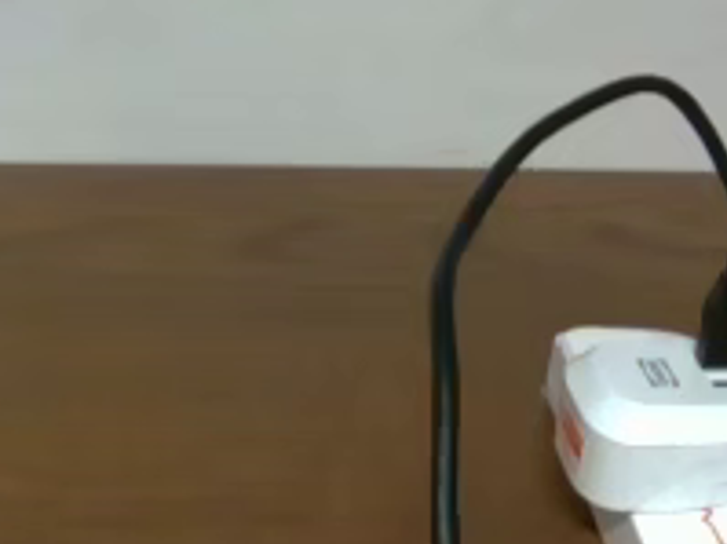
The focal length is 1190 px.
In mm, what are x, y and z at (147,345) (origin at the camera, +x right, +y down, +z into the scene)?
(-84, 29, 458)

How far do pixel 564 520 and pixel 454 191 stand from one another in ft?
0.83

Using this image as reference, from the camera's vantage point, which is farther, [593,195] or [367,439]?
[593,195]

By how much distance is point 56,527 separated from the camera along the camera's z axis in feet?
1.18

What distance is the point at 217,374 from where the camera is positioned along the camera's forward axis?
0.44 meters

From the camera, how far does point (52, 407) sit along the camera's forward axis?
1.376 ft

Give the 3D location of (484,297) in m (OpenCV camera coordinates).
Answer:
(0.050, 0.011, 0.502)

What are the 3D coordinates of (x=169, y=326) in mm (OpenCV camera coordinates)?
(-78, 22, 473)

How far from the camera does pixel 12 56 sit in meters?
0.59

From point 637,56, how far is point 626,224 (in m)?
0.10

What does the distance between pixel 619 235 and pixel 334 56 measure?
167mm

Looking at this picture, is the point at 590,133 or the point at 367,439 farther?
the point at 590,133

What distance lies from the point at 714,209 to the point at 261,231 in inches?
8.72

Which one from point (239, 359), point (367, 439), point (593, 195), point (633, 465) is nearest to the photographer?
point (633, 465)

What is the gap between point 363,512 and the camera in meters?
0.38

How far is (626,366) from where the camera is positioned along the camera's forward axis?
35.1cm

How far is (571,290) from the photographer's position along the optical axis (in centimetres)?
51.2

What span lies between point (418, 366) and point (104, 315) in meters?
0.13

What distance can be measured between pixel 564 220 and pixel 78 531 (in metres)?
0.30

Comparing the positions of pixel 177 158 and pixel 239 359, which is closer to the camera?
pixel 239 359

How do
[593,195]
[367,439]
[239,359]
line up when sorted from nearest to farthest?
[367,439] → [239,359] → [593,195]

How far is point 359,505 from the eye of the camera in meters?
0.38

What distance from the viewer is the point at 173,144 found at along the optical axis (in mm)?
617
